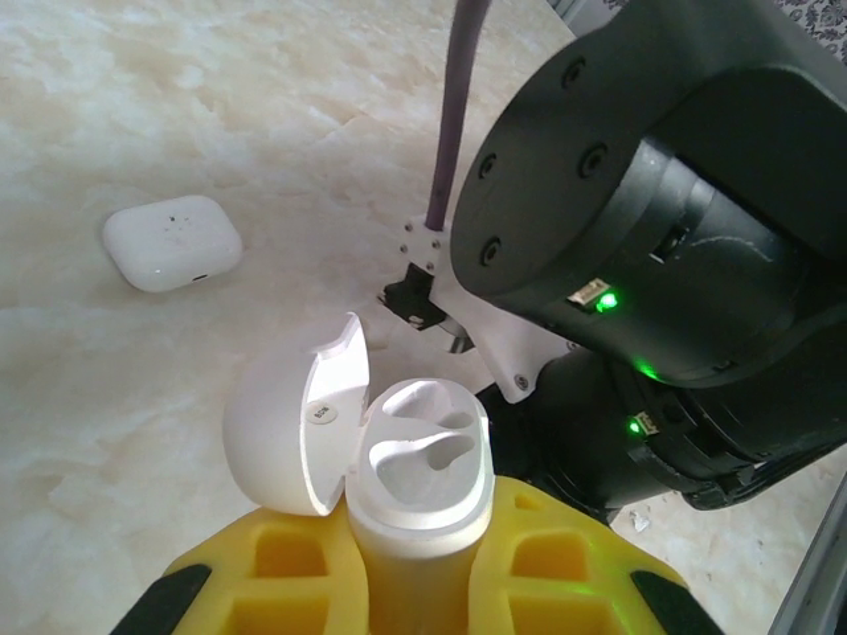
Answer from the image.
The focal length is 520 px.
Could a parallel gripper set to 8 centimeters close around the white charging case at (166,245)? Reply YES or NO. YES
